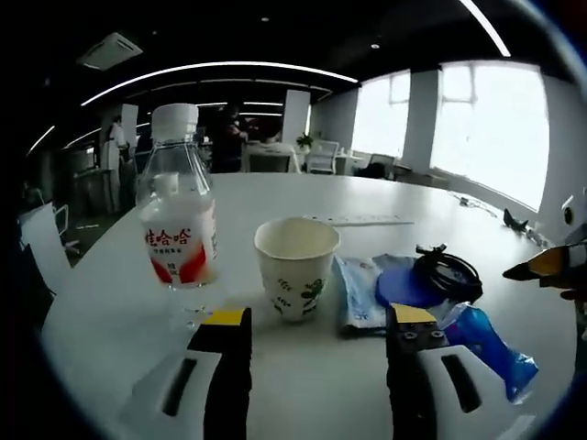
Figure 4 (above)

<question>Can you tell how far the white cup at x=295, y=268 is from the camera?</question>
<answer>0.127m</answer>
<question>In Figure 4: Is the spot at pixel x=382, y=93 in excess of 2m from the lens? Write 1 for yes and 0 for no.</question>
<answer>1</answer>
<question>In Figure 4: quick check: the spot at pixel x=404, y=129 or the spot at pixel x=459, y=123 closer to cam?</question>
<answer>the spot at pixel x=459, y=123</answer>
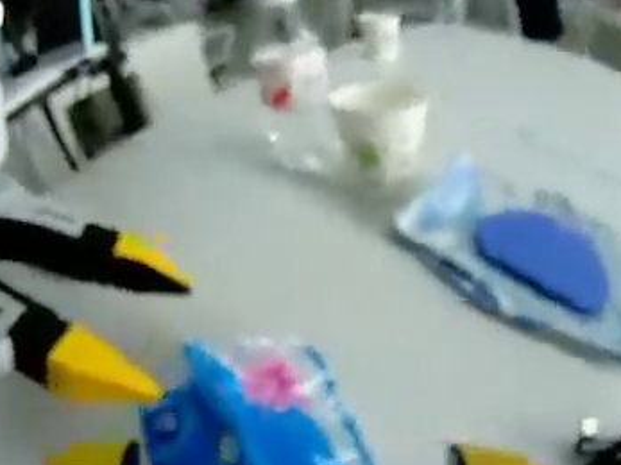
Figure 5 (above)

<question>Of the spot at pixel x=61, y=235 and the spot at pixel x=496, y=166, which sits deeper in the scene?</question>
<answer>the spot at pixel x=496, y=166</answer>
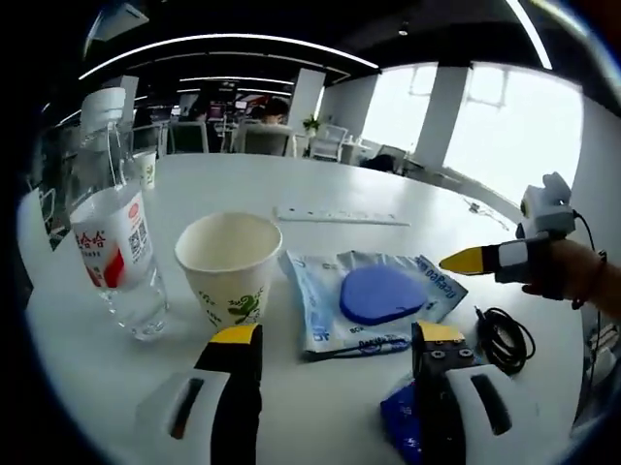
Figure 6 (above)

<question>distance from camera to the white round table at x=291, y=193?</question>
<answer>0.439m</answer>
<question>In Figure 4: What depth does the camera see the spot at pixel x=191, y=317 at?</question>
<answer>0.144m</answer>
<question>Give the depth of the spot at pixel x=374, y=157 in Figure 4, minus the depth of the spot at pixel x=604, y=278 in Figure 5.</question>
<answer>2.609m</answer>
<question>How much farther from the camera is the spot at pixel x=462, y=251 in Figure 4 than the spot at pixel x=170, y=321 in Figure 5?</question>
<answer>0.092m</answer>
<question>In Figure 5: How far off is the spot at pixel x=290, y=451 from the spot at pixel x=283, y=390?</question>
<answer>0.037m</answer>
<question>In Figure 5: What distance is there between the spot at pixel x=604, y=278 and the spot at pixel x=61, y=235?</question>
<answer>0.326m</answer>
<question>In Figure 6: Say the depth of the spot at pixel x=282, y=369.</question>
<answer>0.127m</answer>
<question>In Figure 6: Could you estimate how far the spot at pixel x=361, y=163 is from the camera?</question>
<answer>2.793m</answer>
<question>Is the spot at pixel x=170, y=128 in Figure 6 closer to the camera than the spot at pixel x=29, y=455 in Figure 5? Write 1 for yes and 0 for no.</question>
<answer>0</answer>
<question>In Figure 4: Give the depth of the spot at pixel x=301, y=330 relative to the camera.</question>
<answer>0.157m</answer>
